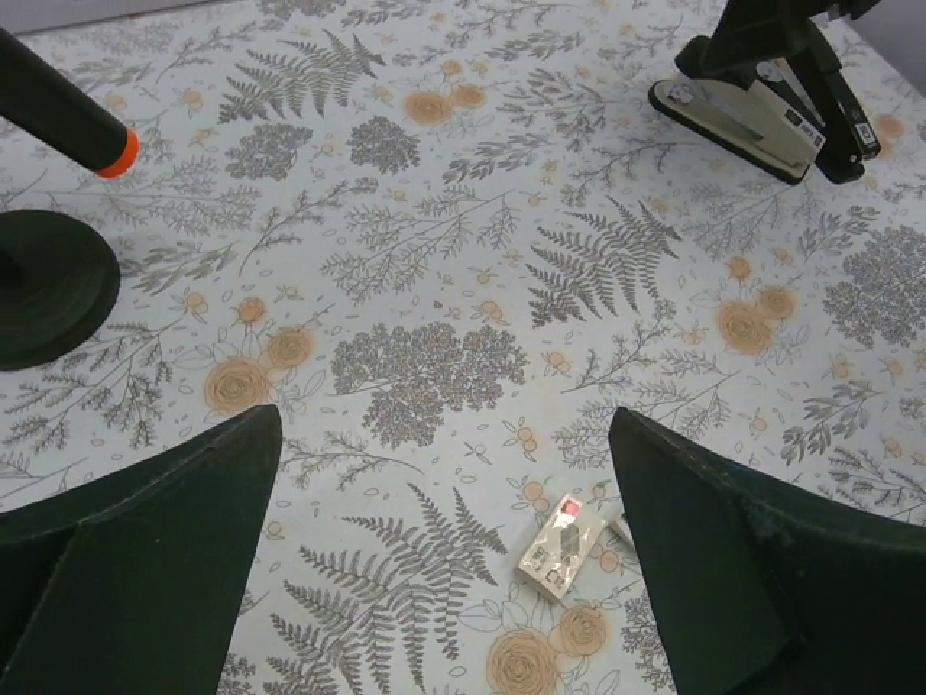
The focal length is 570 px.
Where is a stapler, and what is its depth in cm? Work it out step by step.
Pixel: (763, 93)
Opposite edges: (650, 91), (851, 91)
Size in the image = 851 − 650 = 201 px
True size ≈ 17.1 cm
Depth = focal length × true size ÷ size in the image = 570 × 17.1 ÷ 201 = 48.5 cm
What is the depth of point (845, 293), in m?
0.455
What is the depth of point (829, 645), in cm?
6.6
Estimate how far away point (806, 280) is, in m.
0.455
